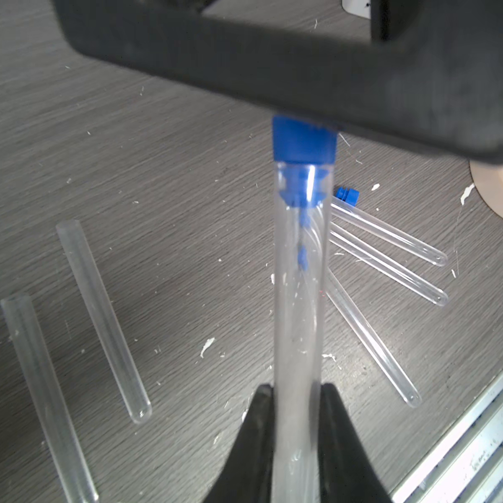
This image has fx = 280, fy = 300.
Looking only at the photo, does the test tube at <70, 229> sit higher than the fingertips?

Yes.

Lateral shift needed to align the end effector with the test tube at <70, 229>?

For the test tube at <70, 229>: 17.1 centimeters to the left.

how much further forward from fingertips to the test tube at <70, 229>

Still 13.9 centimeters.

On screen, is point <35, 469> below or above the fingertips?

Point <35, 469> appears below the fingertips in the camera image.

